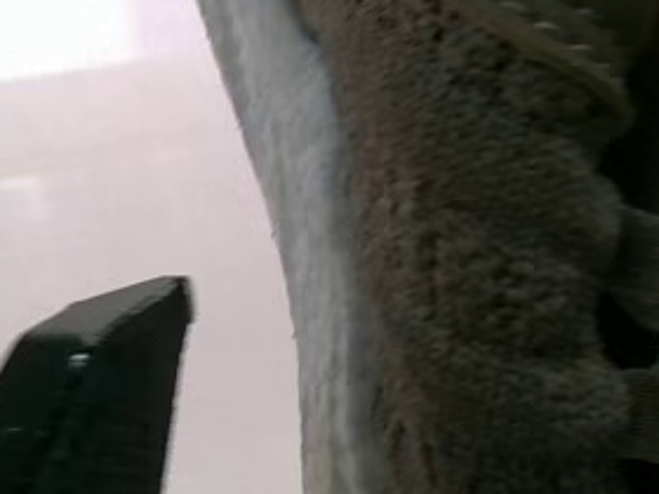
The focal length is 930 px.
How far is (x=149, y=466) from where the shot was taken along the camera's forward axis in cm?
9.0

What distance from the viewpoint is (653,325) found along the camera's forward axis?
80mm

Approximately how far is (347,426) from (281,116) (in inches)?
1.42

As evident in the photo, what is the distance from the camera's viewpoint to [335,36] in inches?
3.45

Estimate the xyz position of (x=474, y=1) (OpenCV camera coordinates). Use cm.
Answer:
(1.2, -2.0, 7.4)

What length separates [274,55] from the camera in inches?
4.26

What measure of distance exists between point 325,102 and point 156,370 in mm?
32

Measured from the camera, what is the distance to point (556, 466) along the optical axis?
0.08 m

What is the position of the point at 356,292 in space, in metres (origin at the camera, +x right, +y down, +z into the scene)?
(0.003, 0.004, 0.092)

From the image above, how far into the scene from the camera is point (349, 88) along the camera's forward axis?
0.09 m

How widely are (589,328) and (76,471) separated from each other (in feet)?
0.14

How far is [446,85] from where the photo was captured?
0.08 meters

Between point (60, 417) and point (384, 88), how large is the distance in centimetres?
3.8

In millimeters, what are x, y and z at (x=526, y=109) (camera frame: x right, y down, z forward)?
(16, -11, 75)

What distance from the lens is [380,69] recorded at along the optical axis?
0.08m

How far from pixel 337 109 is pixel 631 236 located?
1.27 inches

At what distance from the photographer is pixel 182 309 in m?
0.10
